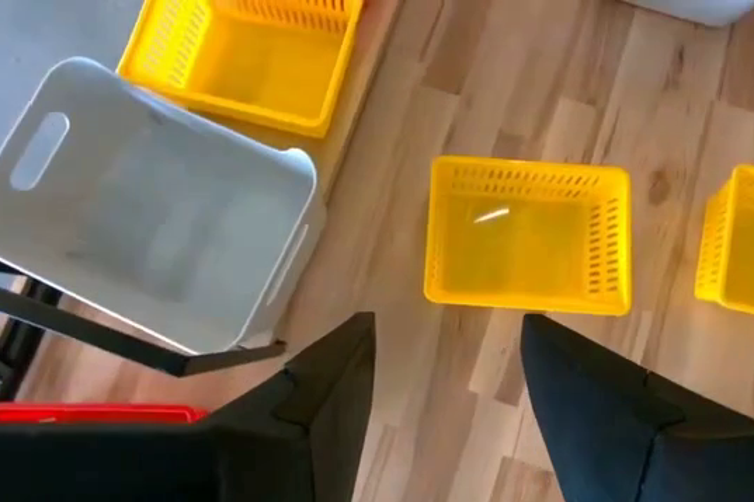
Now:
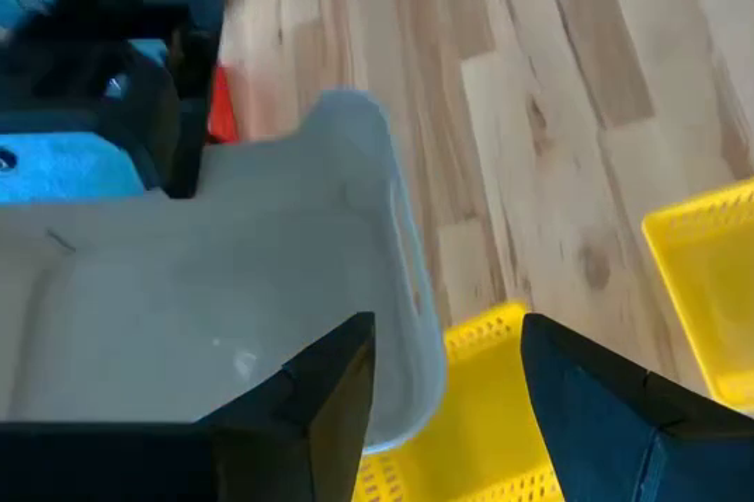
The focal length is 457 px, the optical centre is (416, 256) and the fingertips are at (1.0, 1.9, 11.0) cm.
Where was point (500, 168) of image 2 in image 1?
[632, 81]
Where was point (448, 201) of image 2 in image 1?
[580, 80]
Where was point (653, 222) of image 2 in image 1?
[742, 172]
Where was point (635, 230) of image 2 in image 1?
[699, 180]
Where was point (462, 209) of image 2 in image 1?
[588, 94]
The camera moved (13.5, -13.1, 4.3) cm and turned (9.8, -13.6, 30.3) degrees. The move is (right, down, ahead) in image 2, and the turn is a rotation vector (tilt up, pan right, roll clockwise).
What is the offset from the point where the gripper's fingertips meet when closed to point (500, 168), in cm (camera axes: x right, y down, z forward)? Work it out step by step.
In image 1: (632, 81)
Lens distortion: small
Without the rotation = (632, 81) rotated by (-9.8, 13.6, -30.3) degrees = (645, 32)
Disparity in x = 645 - 500 = 145 px
Pixels from centre = 645 - 416 = 229 px
Depth = (focal length · move right - pixels from centre · move ahead) / disparity = (457 · 13.5 - 229 · 4.3) / 145 = (6169.5 - 984.7) / 145 = 5184.8 / 145 = 35.8 cm
Right of the camera = (x - centre x) · depth / focal length = (500 - 416) · 35.8 / 457 = 6.6 cm
Down from the camera = (y - centre y) · depth / focal length = (168 - 256) · 35.8 / 457 = -6.9 cm
From the fingertips = (right, down, depth) - fingertips = (6.6, -6.9, 35.8) - (1.0, 1.9, 11.0) = (5.6, -8.8, 24.8) cm
Would closing now pinch that exact spot? no
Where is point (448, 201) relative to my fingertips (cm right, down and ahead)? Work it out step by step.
In image 1: (580, 80)
Lens distortion: small
Without the rotation = (580, 80) rotated by (-9.8, 13.6, -30.3) degrees = (595, 63)
Disparity in x = 595 - 448 = 147 px
Pixels from centre = 595 - 416 = 179 px
Depth = (focal length · move right - pixels from centre · move ahead) / disparity = (457 · 13.5 - 179 · 4.3) / 147 = (6169.5 - 769.7) / 147 = 5399.8 / 147 = 36.7 cm
Right of the camera = (x - centre x) · depth / focal length = (448 - 416) · 36.7 / 457 = 2.6 cm
Down from the camera = (y - centre y) · depth / focal length = (201 - 256) · 36.7 / 457 = -4.4 cm
From the fingertips = (right, down, depth) - fingertips = (2.6, -4.4, 36.7) - (1.0, 1.9, 11.0) = (1.6, -6.3, 25.7) cm
Would closing now pinch that exact spot? no
